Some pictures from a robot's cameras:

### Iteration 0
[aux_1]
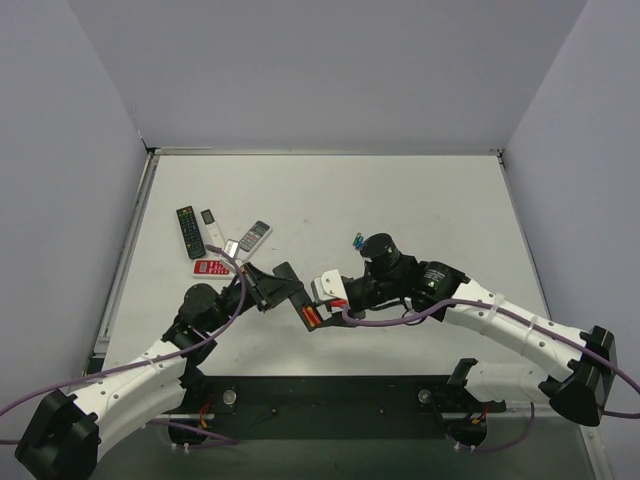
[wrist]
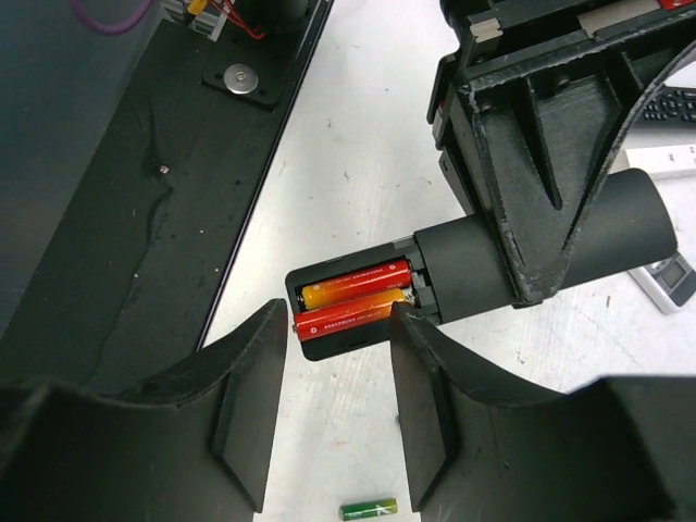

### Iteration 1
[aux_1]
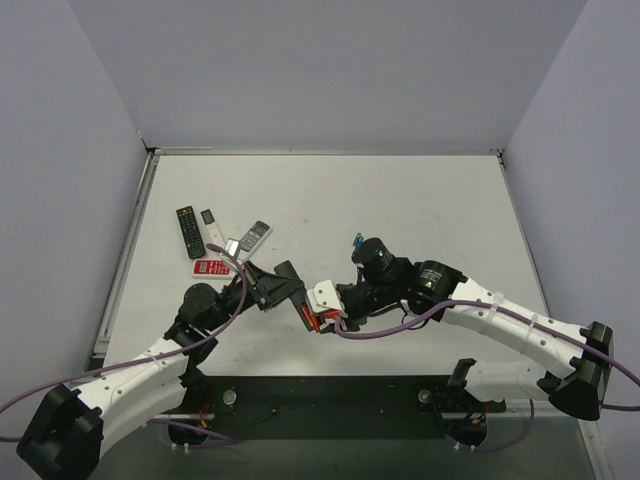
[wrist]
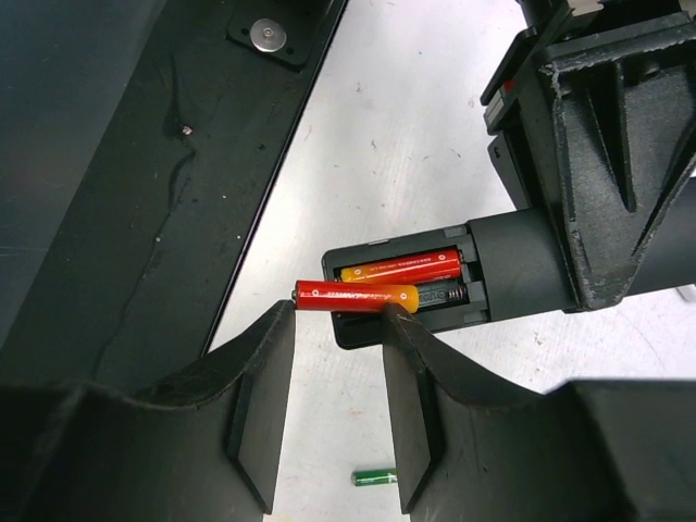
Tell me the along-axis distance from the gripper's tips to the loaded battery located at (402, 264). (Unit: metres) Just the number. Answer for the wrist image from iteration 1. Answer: 0.016
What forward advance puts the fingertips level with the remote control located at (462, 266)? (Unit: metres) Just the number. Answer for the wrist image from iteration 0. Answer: 0.021
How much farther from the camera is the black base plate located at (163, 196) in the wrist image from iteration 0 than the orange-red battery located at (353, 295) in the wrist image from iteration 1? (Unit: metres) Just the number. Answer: 0.203
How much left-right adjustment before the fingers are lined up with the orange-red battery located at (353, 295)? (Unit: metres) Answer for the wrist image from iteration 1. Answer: right by 0.006
